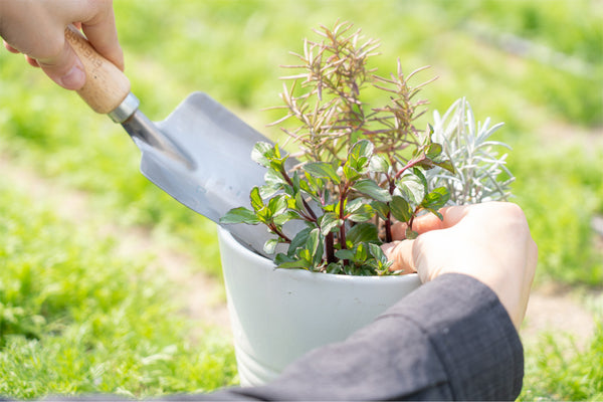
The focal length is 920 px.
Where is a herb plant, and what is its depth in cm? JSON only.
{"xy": [346, 162], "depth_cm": 68.2}
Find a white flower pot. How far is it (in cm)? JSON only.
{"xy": [294, 308], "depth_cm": 68.5}
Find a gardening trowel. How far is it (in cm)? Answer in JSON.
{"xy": [182, 144], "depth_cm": 83.4}
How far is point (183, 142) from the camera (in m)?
0.84
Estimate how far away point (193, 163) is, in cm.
81.9
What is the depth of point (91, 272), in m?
1.07
